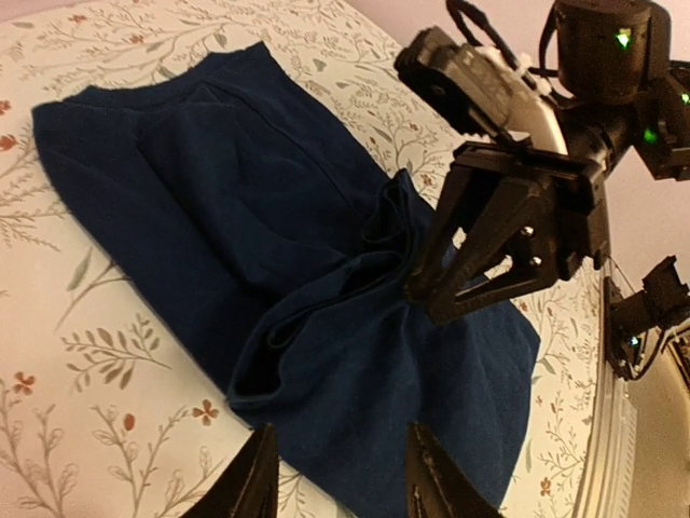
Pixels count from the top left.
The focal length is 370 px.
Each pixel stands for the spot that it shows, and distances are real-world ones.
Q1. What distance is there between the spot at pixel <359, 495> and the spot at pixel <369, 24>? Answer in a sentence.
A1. The real-world distance between the spot at pixel <359, 495> and the spot at pixel <369, 24> is approximately 0.671m.

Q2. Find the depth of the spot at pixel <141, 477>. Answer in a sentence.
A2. From the lens, the spot at pixel <141, 477> is about 0.129m away.

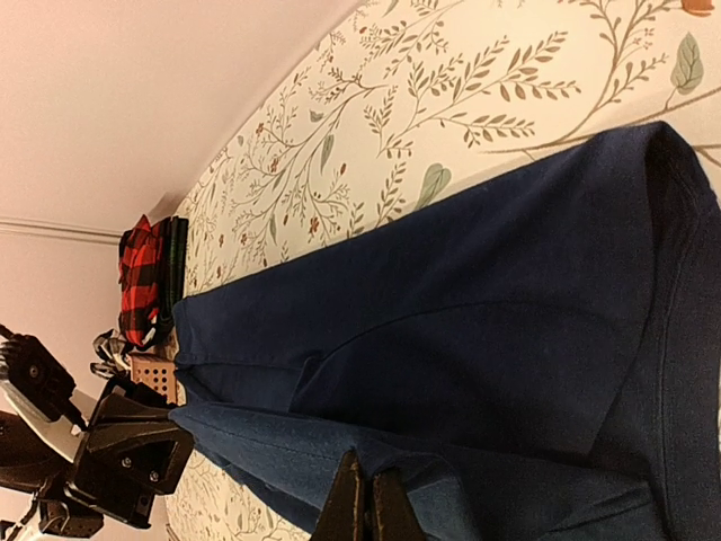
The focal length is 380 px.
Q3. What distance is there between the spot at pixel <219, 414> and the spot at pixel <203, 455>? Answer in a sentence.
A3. The real-world distance between the spot at pixel <219, 414> and the spot at pixel <203, 455> is approximately 0.424m.

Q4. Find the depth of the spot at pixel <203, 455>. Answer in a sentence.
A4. From the lens, the spot at pixel <203, 455> is about 0.482m away.

